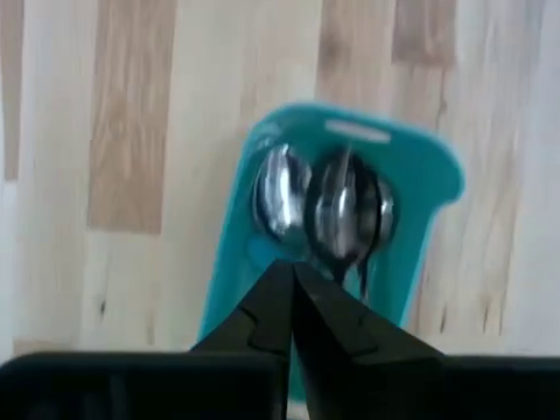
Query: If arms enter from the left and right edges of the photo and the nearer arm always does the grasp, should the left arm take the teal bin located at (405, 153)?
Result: no
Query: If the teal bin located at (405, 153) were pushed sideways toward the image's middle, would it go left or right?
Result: left
